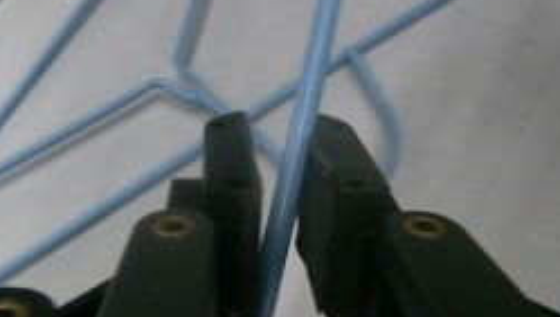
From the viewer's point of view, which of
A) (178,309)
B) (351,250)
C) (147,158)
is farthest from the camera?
(147,158)

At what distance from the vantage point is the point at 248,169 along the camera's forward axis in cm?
9.5

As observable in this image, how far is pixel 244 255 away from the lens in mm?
89

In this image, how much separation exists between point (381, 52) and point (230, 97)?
67mm

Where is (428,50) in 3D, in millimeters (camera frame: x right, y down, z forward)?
(62, -45, 216)

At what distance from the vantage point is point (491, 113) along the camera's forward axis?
0.678 feet

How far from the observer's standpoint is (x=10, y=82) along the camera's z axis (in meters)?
0.22

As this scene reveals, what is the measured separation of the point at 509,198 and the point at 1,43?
0.23 meters

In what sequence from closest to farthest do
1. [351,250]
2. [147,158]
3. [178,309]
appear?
[178,309] < [351,250] < [147,158]

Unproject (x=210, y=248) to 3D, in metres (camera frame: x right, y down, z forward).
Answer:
(-0.011, 0.014, 0.075)

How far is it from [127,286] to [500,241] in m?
0.16

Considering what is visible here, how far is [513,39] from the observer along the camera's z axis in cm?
21.7

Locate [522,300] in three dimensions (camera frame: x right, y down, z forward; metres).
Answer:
(0.032, 0.019, 0.066)

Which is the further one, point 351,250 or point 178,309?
point 351,250

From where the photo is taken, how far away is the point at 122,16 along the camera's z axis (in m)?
0.23

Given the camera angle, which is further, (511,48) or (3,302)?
(511,48)

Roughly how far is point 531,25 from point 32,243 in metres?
0.23

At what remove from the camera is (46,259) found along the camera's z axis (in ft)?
0.62

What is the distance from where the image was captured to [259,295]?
0.306 feet

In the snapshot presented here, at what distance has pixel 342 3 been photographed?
0.22 m

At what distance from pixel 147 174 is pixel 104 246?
3.4 cm

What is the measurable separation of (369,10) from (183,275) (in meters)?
0.18

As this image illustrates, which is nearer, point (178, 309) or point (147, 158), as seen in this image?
point (178, 309)
